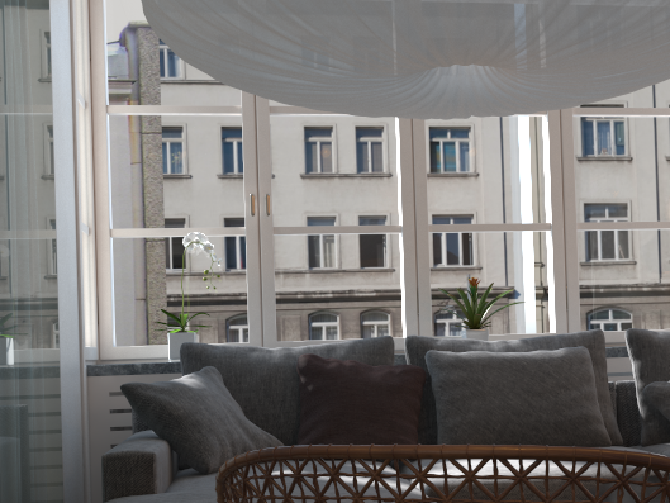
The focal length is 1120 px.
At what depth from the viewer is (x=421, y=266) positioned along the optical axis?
5001 millimetres

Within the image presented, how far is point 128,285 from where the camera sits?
6168 cm

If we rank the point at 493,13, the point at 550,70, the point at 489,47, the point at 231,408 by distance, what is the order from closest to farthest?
the point at 493,13
the point at 489,47
the point at 550,70
the point at 231,408

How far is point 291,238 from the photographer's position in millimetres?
61204

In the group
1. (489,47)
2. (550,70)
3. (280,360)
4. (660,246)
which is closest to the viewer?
(489,47)

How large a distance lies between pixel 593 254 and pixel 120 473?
52576 mm

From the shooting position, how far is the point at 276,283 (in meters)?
61.2

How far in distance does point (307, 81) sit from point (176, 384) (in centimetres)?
159

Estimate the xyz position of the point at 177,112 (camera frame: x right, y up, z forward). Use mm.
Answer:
(-671, 597, 4998)

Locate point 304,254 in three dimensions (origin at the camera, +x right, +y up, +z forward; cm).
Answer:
(-160, -16, 6098)

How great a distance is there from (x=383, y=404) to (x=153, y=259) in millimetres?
58338

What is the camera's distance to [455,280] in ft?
192

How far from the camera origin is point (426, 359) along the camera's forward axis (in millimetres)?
4298

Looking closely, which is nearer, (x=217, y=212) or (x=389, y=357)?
(x=389, y=357)

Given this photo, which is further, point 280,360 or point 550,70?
point 280,360

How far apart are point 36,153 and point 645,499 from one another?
2.86 metres

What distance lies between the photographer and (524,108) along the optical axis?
2.94 metres

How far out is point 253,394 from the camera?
419cm

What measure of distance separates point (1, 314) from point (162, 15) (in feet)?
3.26

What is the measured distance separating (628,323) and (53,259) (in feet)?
169

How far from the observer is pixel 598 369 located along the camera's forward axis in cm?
438

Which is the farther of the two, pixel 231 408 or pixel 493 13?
pixel 231 408

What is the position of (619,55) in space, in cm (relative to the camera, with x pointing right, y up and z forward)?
(63, 43, 245)
